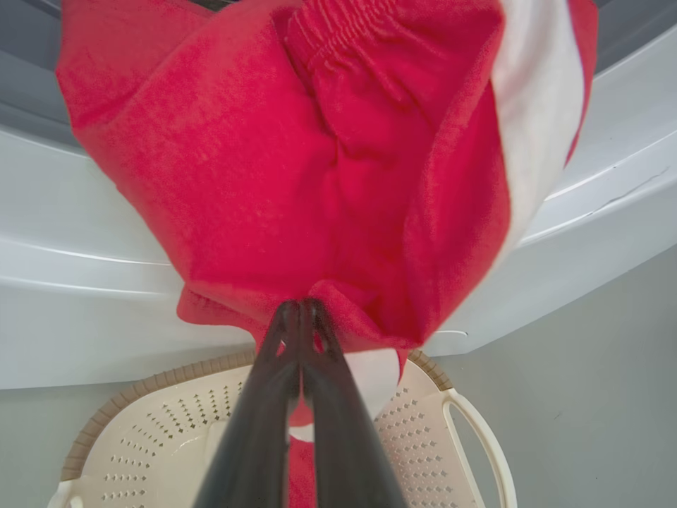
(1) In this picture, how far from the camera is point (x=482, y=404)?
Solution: Somewhere near 44.6 cm.
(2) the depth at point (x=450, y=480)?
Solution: I'd estimate 29.2 cm.
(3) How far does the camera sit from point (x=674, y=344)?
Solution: It's roughly 58.9 cm from the lens.
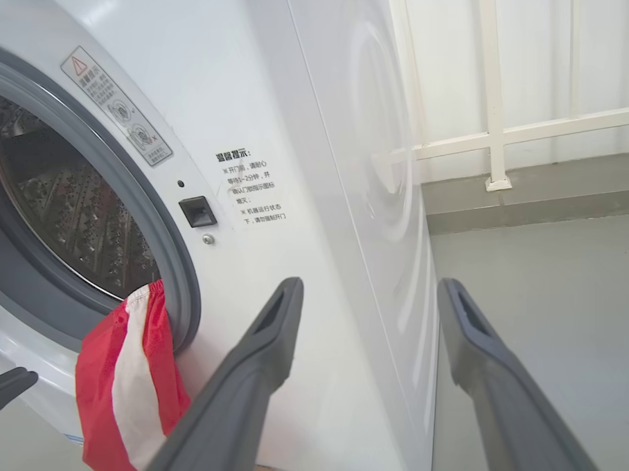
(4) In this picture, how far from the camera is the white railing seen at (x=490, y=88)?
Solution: Somewhere near 82.9 cm.
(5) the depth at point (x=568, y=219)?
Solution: I'd estimate 84.9 cm.
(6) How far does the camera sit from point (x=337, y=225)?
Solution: It's roughly 23.2 cm from the lens.
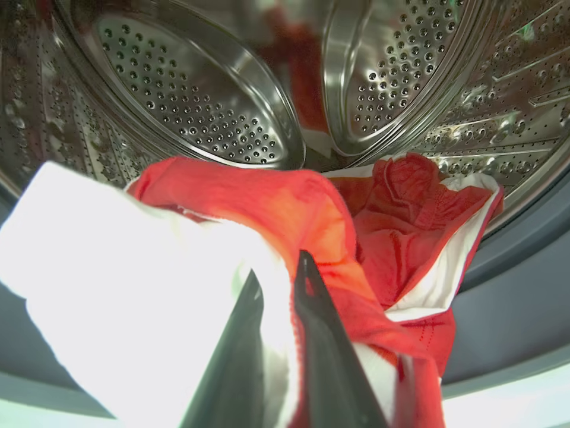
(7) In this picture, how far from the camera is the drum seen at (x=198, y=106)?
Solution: Somewhere near 40.4 cm.
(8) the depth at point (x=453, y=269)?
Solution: I'd estimate 17.9 cm.
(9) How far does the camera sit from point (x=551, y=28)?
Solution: It's roughly 25.0 cm from the lens.
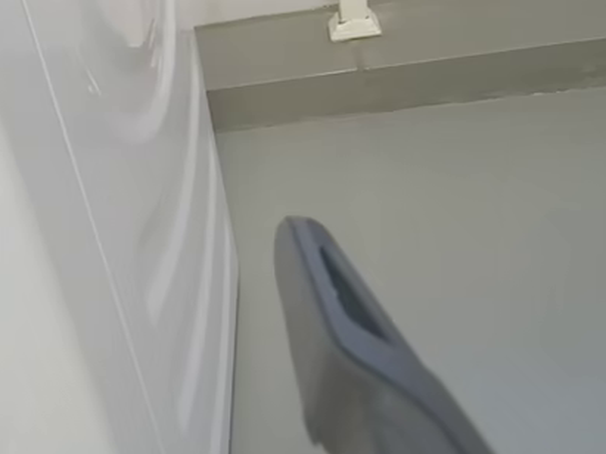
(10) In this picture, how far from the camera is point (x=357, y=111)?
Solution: Somewhere near 108.2 cm.
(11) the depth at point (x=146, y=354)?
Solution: I'd estimate 39.5 cm.
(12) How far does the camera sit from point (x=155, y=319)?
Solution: It's roughly 42.2 cm from the lens.
